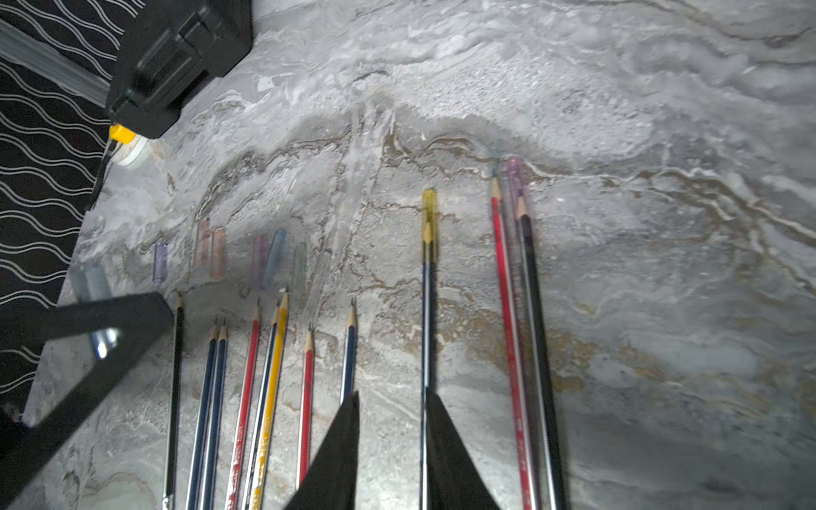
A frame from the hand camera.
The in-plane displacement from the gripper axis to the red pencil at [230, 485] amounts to 4.7 inches to the left and 5.8 inches down.
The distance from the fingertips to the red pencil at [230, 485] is 7.7 inches.
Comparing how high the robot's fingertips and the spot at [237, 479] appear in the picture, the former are higher.
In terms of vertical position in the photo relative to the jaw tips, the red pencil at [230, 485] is further down.
